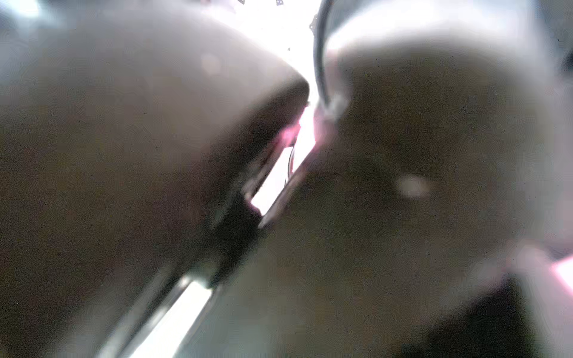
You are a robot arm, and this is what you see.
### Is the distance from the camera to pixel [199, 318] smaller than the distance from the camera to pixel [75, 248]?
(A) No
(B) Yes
(A)

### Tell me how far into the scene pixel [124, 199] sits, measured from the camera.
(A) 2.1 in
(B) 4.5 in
(A)

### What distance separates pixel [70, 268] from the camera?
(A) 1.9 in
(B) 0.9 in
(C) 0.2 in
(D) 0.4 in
(A)

